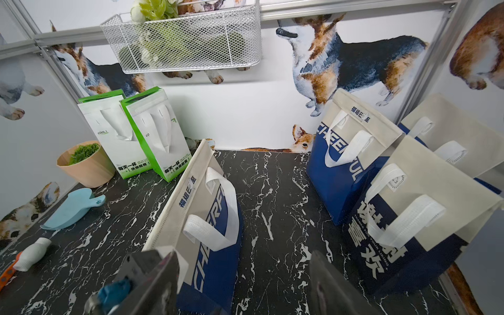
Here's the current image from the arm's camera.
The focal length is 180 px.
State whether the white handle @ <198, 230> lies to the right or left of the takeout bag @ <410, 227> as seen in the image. left
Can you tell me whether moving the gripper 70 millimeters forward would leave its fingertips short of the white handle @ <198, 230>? yes
